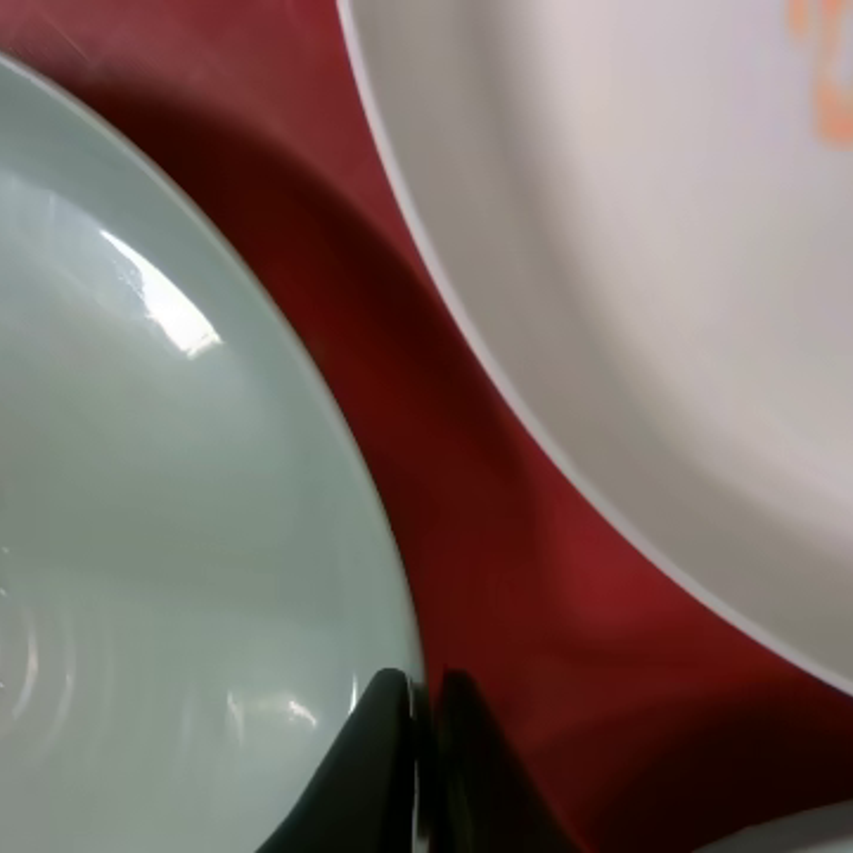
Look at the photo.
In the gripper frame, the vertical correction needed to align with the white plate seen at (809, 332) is 4 cm up.
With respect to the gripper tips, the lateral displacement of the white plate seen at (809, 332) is 5 cm right.
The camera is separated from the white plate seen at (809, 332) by 9 cm.
